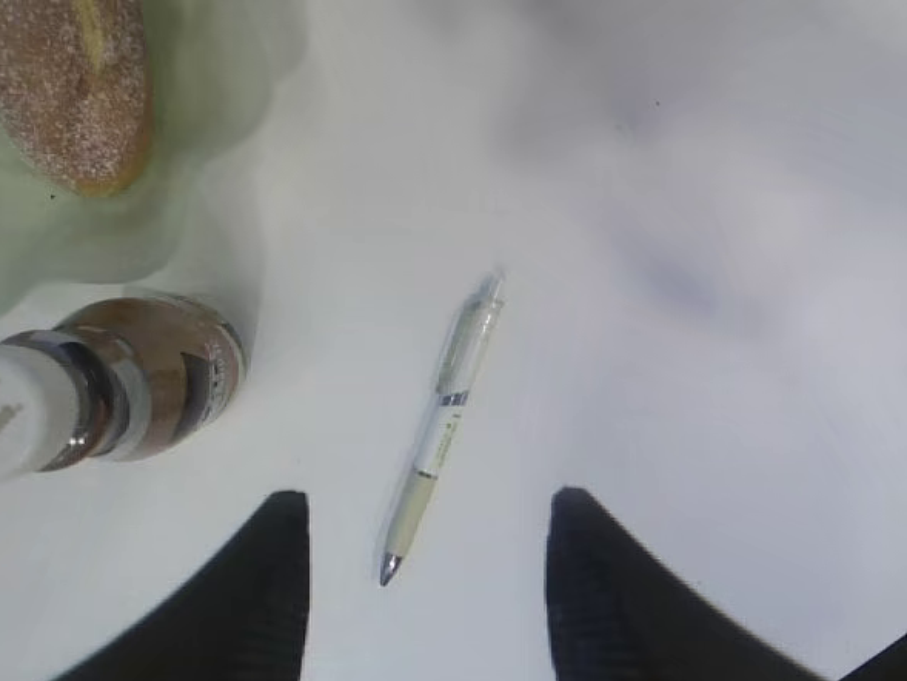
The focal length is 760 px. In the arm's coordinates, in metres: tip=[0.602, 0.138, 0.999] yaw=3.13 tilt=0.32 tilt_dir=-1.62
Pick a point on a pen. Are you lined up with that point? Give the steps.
Pen: at (442, 430)
Spot straight below the gripper: (415, 389)
Gap right in the picture ≈ 0.012 m
Gap up in the picture ≈ -0.017 m
Picture right, in the arm's axes = (cos(yaw), sin(yaw)) = (cos(3.13), sin(3.13)) = (-1.000, 0.012)
Picture up, in the arm's axes = (-sin(yaw), cos(yaw)) = (-0.012, -1.000)
Move = gap right · picture right + gap up · picture up = 0.012 · (-1.000, 0.012) + (-0.017) · (-0.012, -1.000) = (-0.012, 0.017) m
Target = tip + move = (0.602, 0.138) + (-0.012, 0.017) = (0.590, 0.155) m
Length of the move = √((-0.012)² + 0.017²) = 0.021 m
Lined up (within 0.02 m)? 0.021 ≥ 0.02, so no
